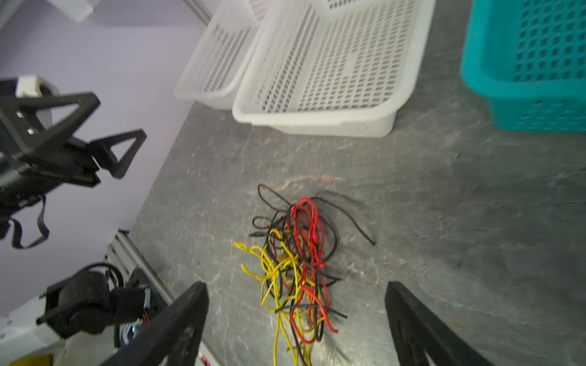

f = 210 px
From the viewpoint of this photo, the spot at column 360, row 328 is 23.2cm away.
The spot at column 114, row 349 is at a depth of 44.3cm.
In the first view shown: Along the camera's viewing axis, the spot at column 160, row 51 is 65.3cm out.
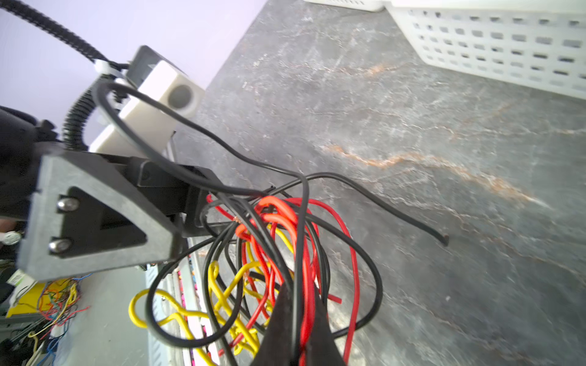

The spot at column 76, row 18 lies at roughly 40.8cm from the camera.
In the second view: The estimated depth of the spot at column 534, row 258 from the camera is 12.5cm.
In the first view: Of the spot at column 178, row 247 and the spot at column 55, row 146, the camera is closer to the spot at column 55, row 146.
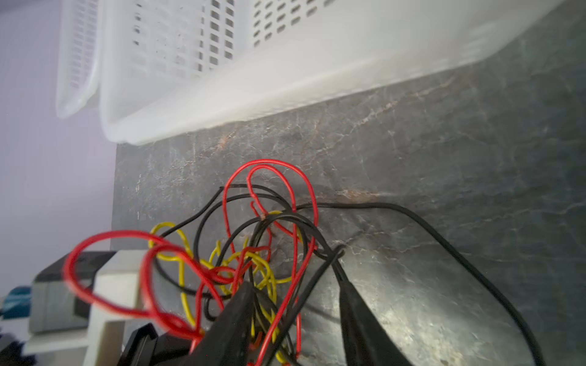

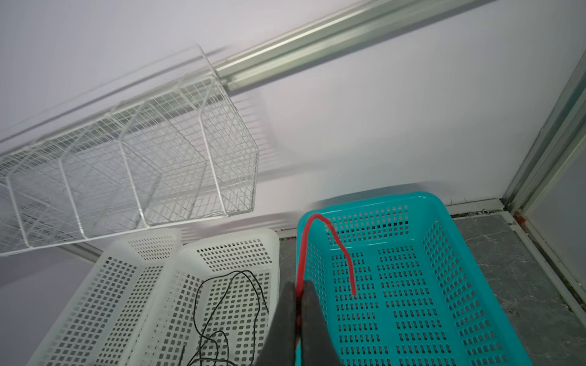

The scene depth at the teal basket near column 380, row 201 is 39.0cm.
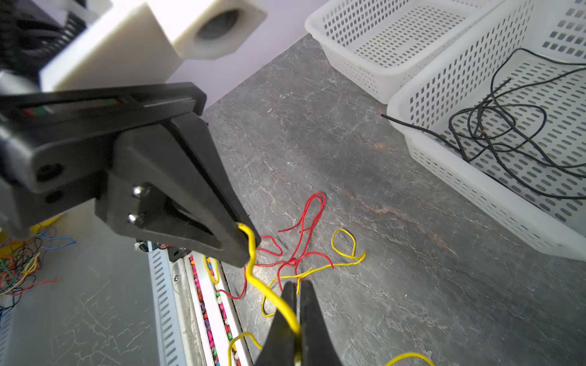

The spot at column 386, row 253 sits 28.9cm from the camera.
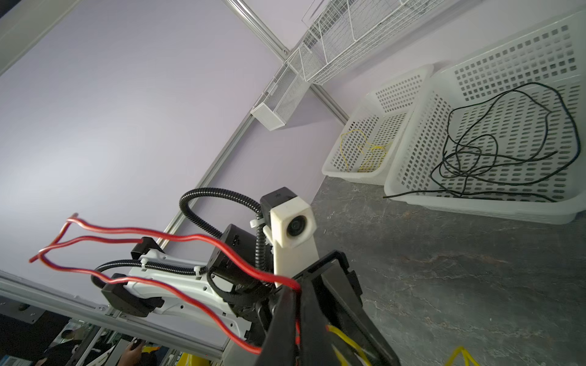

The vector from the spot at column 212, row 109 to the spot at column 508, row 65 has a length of 80.0cm.
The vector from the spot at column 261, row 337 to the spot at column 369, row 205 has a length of 57.0cm.
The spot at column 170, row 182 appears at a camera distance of 68.7cm.
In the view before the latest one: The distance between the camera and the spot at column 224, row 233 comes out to 10.7cm.
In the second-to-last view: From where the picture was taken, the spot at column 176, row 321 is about 33.7cm away.
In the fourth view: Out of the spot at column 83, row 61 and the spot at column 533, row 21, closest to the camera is the spot at column 533, row 21.
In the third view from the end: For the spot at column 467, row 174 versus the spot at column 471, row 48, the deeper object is the spot at column 467, row 174.
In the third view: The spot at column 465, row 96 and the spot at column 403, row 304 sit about 11.7cm from each other.
